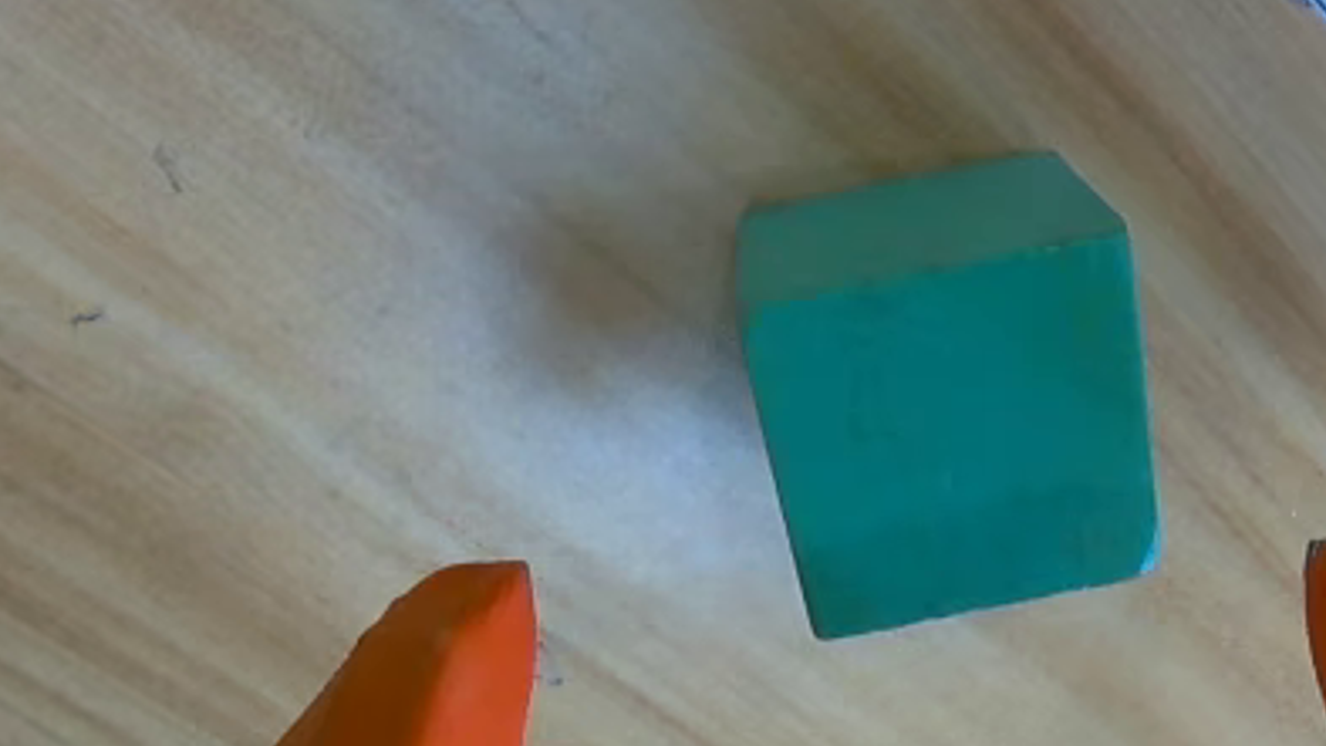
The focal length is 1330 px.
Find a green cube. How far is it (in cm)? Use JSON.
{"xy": [946, 393], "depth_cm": 13.8}
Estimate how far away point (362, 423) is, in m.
0.18
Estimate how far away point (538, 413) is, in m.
0.18
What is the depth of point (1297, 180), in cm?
17.0
